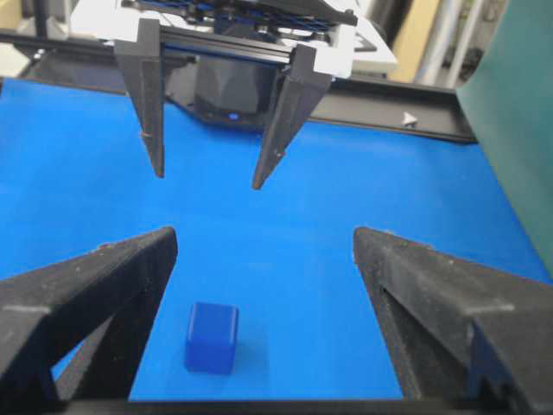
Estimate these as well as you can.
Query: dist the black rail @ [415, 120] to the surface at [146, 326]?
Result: 731 millimeters
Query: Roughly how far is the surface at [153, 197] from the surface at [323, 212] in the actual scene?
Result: 185 millimeters
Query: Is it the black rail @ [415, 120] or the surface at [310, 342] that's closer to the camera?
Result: the surface at [310, 342]
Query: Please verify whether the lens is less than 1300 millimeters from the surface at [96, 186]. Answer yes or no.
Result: yes
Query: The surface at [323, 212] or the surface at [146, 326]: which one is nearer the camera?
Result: the surface at [146, 326]
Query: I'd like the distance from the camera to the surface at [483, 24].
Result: 2557 millimeters
